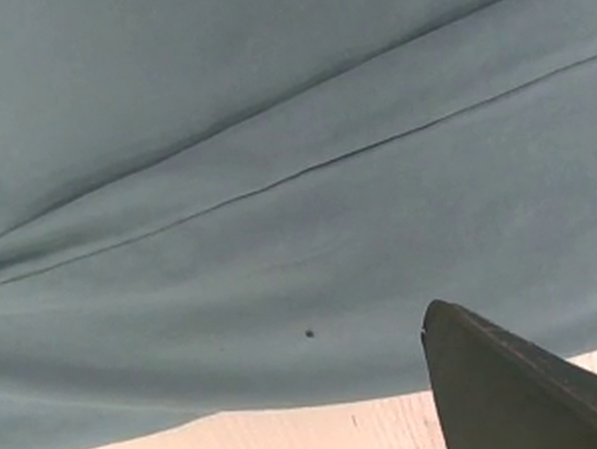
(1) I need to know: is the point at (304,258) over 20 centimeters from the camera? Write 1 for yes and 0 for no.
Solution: 1
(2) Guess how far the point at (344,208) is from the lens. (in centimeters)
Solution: 28.2 centimeters
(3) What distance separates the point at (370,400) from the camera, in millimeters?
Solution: 311 millimeters
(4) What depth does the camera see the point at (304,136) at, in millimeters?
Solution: 273 millimeters
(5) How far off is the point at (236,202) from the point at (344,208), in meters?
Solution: 0.039 meters
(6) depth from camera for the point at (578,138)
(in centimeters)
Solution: 26.4 centimeters
